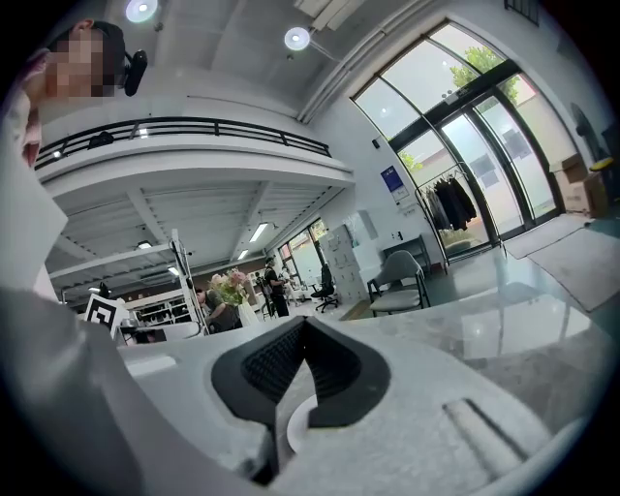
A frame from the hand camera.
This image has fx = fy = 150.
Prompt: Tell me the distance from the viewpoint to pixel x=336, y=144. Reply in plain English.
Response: I'd estimate 10.6 feet.

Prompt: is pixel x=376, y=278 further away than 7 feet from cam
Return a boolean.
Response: False

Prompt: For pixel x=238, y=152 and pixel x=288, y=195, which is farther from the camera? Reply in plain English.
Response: The more distant is pixel x=288, y=195.

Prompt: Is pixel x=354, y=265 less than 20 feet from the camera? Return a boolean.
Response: True

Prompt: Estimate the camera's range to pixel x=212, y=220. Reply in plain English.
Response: Estimated at 9.6 feet.

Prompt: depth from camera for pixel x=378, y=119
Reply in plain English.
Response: That's 8.1 feet.

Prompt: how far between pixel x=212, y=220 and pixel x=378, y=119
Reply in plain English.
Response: About 14.3 feet.

